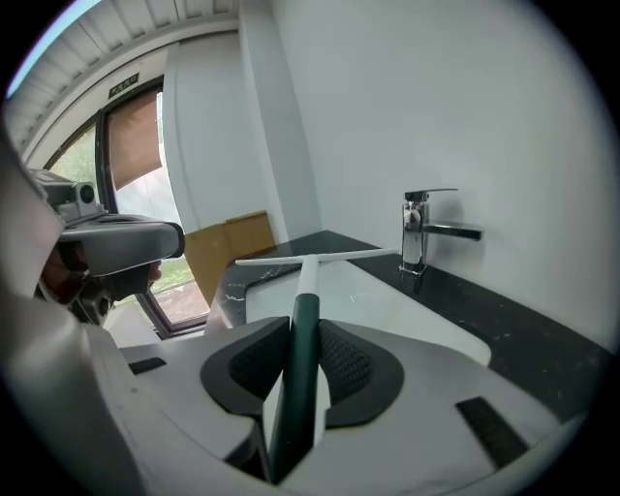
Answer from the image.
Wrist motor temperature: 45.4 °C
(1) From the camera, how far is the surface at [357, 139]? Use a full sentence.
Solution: By my estimate, the surface at [357, 139] is 35.2 centimeters from the camera.
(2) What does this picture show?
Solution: A gripper holds a dark green handle attached to a white T-shaped tool over a white sink set in a black countertop, with a chrome faucet to the right and a glass door in the background.
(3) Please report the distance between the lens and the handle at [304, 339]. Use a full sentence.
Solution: In this image, the depth of the handle at [304, 339] is roughly 9.5 centimeters.
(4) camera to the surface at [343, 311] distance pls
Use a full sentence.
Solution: The camera's distance to the surface at [343, 311] comes out to 27.0 centimeters.
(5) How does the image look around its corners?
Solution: The corners are dark, with the rounded black edges typical of a fisheye lens.
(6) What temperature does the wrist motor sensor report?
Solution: 45.4 °C
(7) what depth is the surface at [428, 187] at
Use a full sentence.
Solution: Along the camera's viewing axis, the surface at [428, 187] is 24.2 centimeters out.
